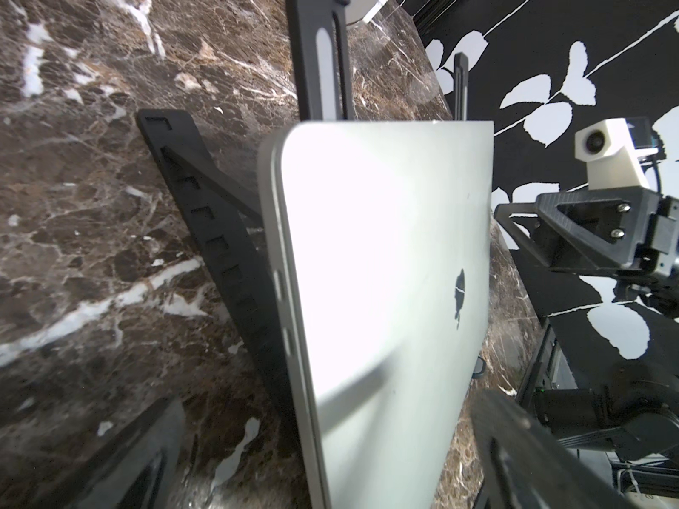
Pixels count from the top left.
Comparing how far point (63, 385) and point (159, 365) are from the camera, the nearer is point (63, 385).
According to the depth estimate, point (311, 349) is 7 cm from the camera.
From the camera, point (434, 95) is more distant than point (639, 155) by 31 cm.
